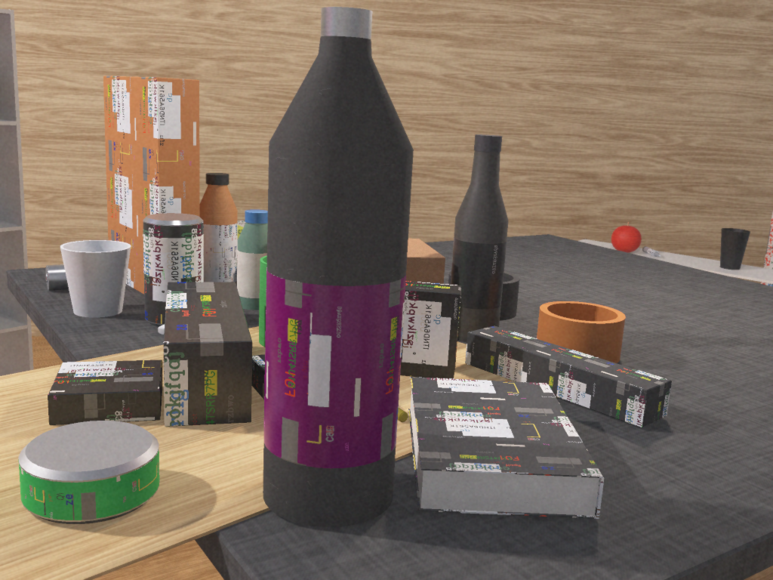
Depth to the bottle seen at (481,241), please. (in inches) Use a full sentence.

Along the camera's viewing axis, the bottle seen at (481,241) is 34.3 in out.

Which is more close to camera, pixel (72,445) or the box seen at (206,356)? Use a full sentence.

Of pixel (72,445) and the box seen at (206,356), the one in front from the camera's view is pixel (72,445).

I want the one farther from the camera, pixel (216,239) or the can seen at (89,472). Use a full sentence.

Of the pair pixel (216,239) and the can seen at (89,472), the one farther out is pixel (216,239).

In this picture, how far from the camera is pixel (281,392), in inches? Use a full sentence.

Judging by eye, pixel (281,392) is 19.1 in from the camera.

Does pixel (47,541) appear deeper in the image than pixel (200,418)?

nope

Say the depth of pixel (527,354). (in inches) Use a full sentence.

Along the camera's viewing axis, pixel (527,354) is 29.8 in out.

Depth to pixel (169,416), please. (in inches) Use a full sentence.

The camera sees pixel (169,416) at a depth of 24.6 in.

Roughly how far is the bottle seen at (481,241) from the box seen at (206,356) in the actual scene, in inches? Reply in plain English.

Straight-line distance, the bottle seen at (481,241) to the box seen at (206,356): 14.4 in.

